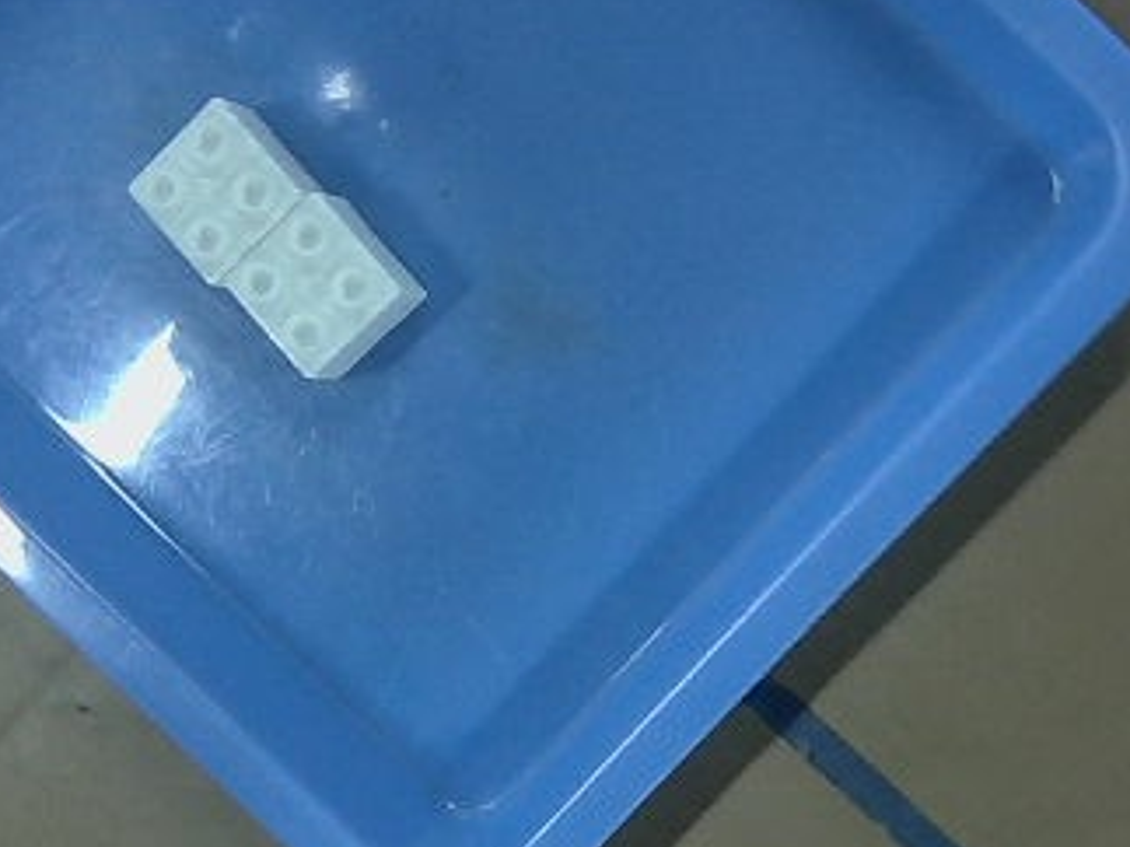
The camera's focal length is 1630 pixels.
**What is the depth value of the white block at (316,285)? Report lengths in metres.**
Roughly 0.386 metres from the viewpoint.

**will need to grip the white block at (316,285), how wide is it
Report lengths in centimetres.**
Approximately 3.4 centimetres.

